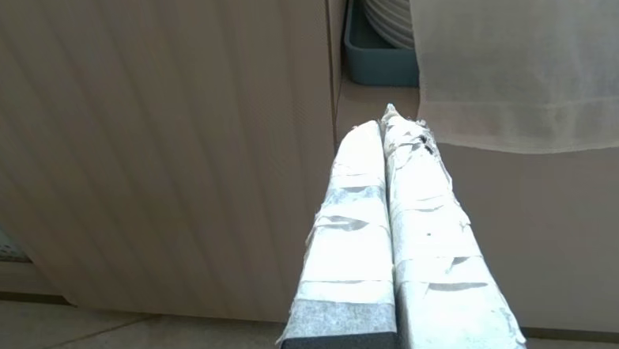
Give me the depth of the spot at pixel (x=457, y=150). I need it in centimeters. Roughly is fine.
45cm
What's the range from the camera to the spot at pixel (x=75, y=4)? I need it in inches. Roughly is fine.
15in
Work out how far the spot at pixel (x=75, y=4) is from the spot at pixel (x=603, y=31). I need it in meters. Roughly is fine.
0.40m
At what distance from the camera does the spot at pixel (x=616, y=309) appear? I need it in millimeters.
632mm
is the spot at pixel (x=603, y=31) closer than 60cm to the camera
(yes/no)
yes
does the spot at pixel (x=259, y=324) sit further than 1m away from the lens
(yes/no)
no
